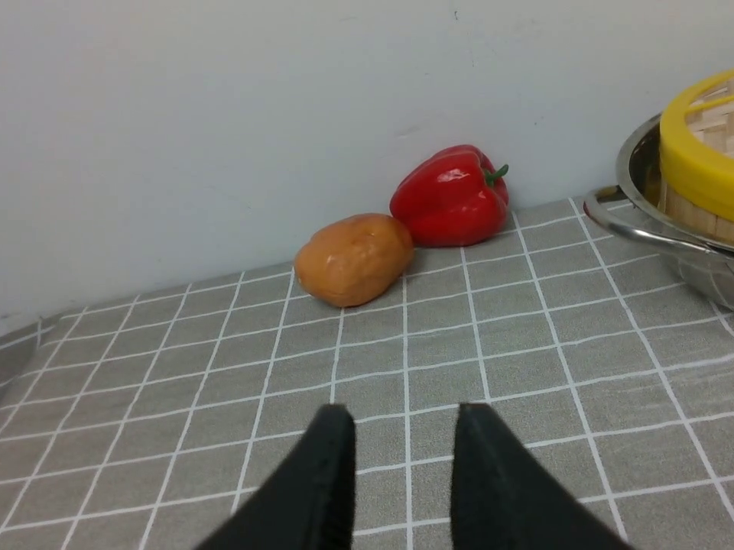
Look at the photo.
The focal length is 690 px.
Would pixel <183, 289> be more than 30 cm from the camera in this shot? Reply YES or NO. YES.
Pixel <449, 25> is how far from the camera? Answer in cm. 51.9 cm.
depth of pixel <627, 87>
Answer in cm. 54.6 cm.
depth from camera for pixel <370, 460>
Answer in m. 0.369 m.
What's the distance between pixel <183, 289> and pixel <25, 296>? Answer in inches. 5.8 in.
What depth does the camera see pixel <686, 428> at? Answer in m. 0.336 m.
